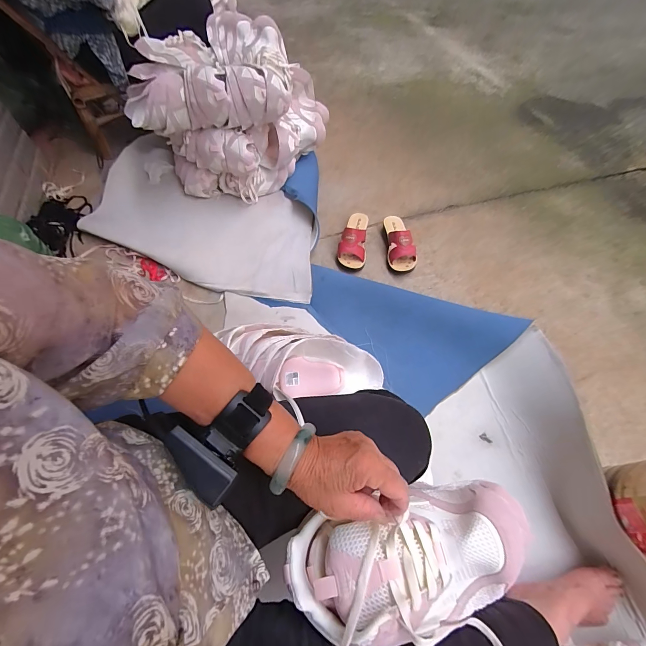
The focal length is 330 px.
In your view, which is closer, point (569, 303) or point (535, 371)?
point (535, 371)

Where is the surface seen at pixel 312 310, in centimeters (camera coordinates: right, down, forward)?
(-3.0, -3.6, 92.6)

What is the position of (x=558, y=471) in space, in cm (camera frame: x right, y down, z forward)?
(47.8, 30.1, 67.2)

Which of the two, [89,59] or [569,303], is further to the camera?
[89,59]

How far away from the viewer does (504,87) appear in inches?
69.68

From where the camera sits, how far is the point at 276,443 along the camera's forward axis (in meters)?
0.281

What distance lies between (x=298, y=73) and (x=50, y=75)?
103.4 cm

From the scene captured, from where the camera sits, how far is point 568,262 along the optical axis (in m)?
1.045

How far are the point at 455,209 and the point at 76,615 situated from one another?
1.290 metres

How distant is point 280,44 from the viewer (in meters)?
1.008

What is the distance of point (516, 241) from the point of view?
109.0 centimetres

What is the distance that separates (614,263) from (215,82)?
4.269ft

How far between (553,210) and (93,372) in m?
1.447

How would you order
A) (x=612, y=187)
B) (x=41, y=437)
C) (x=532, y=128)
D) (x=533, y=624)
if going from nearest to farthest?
(x=41, y=437)
(x=533, y=624)
(x=612, y=187)
(x=532, y=128)

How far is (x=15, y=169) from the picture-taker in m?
1.064

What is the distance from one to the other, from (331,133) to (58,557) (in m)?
1.551

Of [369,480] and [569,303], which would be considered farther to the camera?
[569,303]

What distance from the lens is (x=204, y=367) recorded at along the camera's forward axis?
10.81 inches

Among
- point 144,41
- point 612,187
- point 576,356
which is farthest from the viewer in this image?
point 612,187

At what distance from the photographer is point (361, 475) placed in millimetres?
275

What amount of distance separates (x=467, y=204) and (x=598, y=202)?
51.9cm

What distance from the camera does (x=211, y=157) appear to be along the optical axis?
100.2 centimetres

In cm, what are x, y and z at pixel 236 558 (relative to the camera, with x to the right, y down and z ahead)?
(-7.9, 21.5, 30.3)
